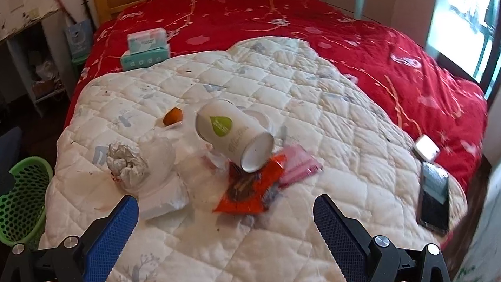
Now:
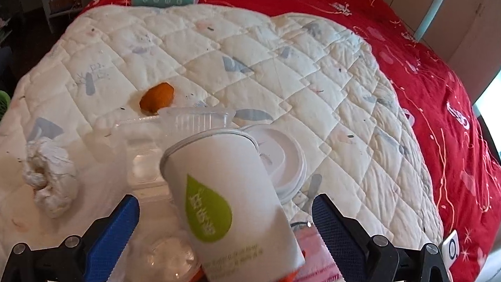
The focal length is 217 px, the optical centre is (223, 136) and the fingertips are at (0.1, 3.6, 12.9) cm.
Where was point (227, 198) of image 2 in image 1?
[227, 117]
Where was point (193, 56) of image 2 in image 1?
[185, 90]
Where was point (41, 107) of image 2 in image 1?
[95, 141]
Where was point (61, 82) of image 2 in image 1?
[103, 125]
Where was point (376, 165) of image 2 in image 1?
[327, 112]
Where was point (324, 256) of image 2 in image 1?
[300, 156]
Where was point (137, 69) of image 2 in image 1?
[152, 107]
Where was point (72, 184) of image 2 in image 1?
[144, 162]
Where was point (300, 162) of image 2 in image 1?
[269, 123]
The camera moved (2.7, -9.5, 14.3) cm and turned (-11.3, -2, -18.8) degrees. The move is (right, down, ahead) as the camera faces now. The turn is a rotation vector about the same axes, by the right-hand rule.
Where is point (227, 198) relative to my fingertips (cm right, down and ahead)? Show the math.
In image 1: (227, 117)
Lens distortion: small
With the camera's turn undone = (227, 117) rotated by (11.3, 2, 18.8) degrees = (248, 77)
Shift in y = 77 − 198 = -121 px
Pixels from centre = 77 − 136 = -59 px
Depth = (focal length × move down − pixels from centre × move ahead) / shift = (217 × (-9.5) − (-59) × 14.3) / (-121) = (-2061.5 − (-843.7)) / (-121) = -1217.8 / (-121) = 10.1 cm
Right of the camera = (x − centre x) × depth / focal length = (227 − 223) × 10.1 / 217 = 0.2 cm
Down from the camera = (y − centre y) × depth / focal length = (198 − 136) × 10.1 / 217 = 2.9 cm
From the fingertips = (right, down, depth) − fingertips = (0.2, 2.9, 10.1) − (0.1, 3.6, 12.9) = (0.1, -0.7, -2.8) cm
If I closed now, would that point be between the fingertips? maybe
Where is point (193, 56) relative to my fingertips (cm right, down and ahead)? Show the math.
In image 1: (185, 90)
Lens distortion: small
With the camera's turn undone = (185, 90) rotated by (11.3, 2, 18.8) degrees = (215, 34)
Shift in x = 215 − 193 = 22 px
Pixels from centre = 215 − 223 = -8 px
Depth = (focal length × move right − pixels from centre × move ahead) / shift = (217 × 2.7 − (-8) × 14.3) / 22 = (585.9 − (-114.4)) / 22 = 700.3 / 22 = 31.8 cm
Right of the camera ≈ -4.6 cm
Down from the camera ≈ -12.3 cm
From the fingertips = (right, down, depth) − fingertips = (-4.6, -12.3, 31.8) − (0.1, 3.6, 12.9) = (-4.7, -15.9, 18.9) cm
If I closed now, would that point be between the fingertips? no
